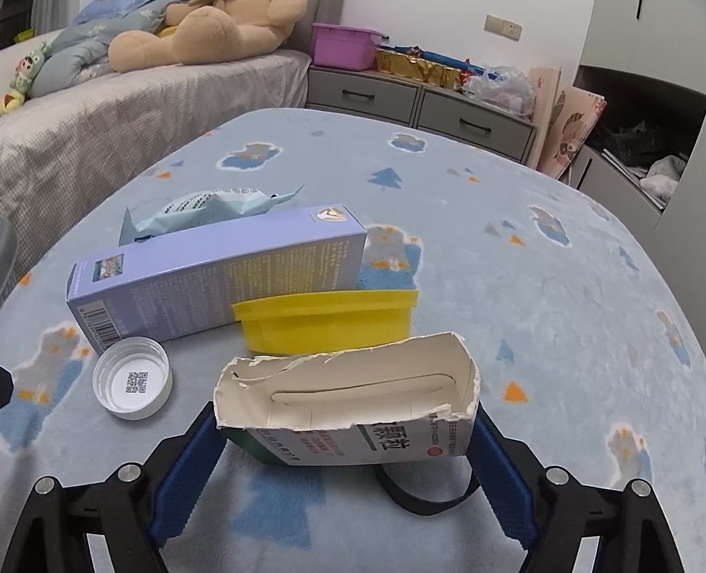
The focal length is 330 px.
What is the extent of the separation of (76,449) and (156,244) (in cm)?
10.5

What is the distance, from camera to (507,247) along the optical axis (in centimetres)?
27.0

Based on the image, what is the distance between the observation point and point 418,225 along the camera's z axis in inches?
10.48

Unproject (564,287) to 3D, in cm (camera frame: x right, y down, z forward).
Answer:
(18.3, -0.4, 24.5)

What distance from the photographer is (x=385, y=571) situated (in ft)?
0.290

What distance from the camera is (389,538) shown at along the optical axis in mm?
99

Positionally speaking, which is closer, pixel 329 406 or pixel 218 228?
pixel 329 406

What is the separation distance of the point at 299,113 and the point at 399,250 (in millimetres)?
384

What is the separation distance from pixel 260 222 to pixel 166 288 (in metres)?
0.056

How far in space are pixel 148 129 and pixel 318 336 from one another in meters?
0.673

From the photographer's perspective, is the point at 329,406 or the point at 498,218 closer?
the point at 329,406

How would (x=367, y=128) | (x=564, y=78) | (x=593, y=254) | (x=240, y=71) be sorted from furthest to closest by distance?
(x=564, y=78) → (x=240, y=71) → (x=367, y=128) → (x=593, y=254)

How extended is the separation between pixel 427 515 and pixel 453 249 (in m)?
0.191

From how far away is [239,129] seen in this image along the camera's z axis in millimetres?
400

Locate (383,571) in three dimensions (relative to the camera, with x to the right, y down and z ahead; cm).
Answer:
(1.2, 10.4, 8.8)

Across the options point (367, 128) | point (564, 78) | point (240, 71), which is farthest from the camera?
point (564, 78)

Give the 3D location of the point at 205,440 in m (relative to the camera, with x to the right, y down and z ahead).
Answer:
(-0.046, 0.048, 0.088)

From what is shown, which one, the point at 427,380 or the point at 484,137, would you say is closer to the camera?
the point at 427,380

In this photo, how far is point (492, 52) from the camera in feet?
3.729

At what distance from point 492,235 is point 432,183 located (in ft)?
0.324

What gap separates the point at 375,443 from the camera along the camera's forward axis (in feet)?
0.302

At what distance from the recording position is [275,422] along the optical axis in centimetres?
10.1

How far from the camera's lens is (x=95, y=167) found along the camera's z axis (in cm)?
43.4
